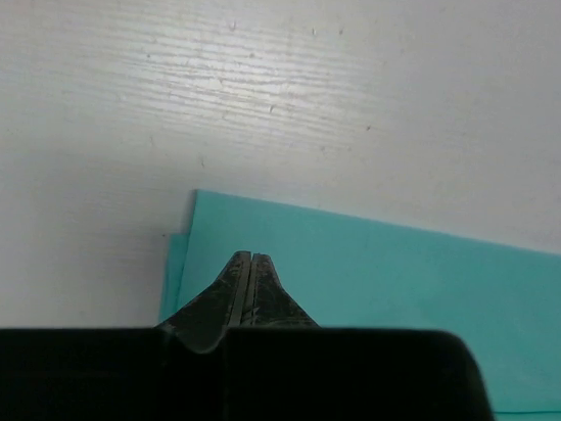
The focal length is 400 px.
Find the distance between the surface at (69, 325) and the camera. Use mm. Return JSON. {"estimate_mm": 253}
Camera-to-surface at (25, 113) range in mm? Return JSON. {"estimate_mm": 225}
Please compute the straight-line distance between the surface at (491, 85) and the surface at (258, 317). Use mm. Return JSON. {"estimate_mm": 274}
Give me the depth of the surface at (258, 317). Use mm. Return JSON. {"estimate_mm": 87}
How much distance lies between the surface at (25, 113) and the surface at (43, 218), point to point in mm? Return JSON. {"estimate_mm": 62}
